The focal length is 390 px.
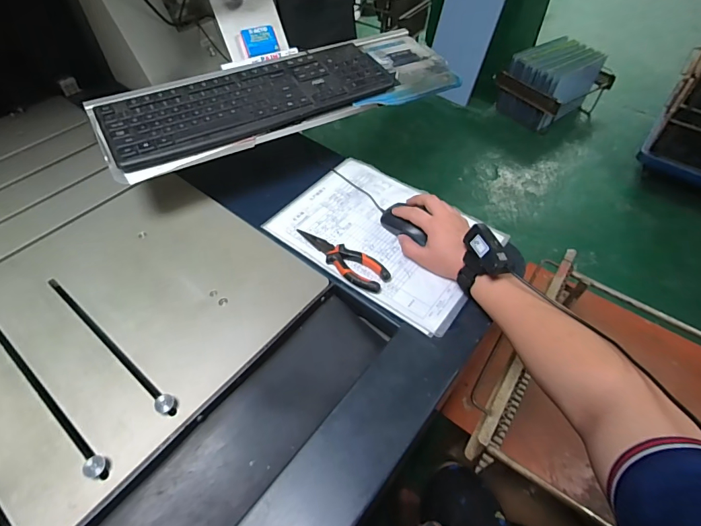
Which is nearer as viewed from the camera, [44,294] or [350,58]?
[44,294]

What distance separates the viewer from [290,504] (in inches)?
15.06

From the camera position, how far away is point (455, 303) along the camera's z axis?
521mm

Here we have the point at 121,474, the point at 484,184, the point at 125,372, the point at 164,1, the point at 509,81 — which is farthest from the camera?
the point at 509,81

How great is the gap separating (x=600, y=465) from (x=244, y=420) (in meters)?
0.351

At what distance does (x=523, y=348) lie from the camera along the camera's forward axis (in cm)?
42.9

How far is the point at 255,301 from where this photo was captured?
51.1cm

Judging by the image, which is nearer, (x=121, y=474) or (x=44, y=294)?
(x=121, y=474)

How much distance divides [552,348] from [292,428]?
0.298m

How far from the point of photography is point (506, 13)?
2134 millimetres

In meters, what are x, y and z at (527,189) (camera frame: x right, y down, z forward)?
(0.903, -0.377, 1.999)

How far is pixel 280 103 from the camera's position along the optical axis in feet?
1.970

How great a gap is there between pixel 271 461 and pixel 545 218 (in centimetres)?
178.8

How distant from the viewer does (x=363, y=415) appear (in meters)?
0.436

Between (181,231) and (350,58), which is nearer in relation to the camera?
(181,231)

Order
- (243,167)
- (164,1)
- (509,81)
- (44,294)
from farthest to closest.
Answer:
(509,81) > (164,1) > (243,167) > (44,294)

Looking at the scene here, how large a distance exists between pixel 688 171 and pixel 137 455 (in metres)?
2.347

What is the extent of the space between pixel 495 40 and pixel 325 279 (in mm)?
2293

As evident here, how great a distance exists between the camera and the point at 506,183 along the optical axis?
80.06 inches

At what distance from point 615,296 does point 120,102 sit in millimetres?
890

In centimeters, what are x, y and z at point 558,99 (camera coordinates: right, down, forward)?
(113.6, -89.7, 214.0)

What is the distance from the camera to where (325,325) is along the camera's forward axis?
0.521 metres

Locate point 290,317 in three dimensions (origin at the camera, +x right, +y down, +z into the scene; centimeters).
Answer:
(-7.6, 6.9, 49.5)
